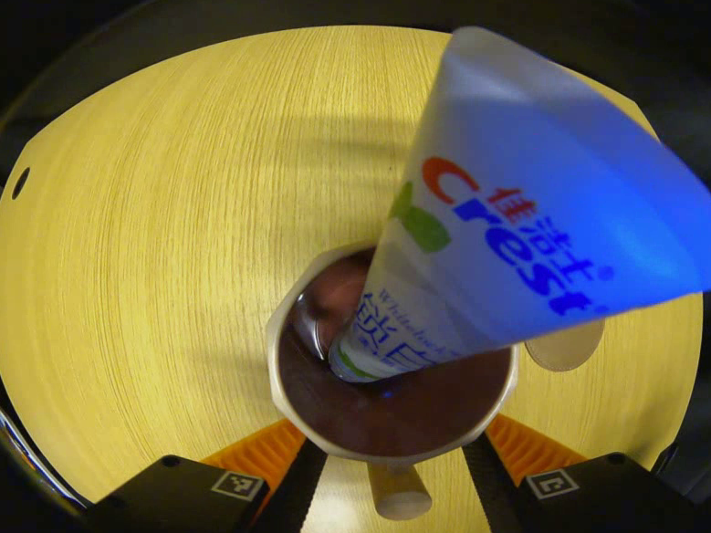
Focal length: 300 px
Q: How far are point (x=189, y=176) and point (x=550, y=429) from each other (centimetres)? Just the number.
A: 47.6
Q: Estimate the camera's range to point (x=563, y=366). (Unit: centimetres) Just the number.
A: 23.0
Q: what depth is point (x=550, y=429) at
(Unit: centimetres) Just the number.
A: 21.5
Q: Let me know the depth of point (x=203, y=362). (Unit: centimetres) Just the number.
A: 21.8
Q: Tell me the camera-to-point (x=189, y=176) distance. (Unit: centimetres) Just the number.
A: 23.8
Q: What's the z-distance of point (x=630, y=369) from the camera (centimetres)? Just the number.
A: 23.0
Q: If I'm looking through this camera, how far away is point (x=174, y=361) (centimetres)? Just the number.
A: 21.5
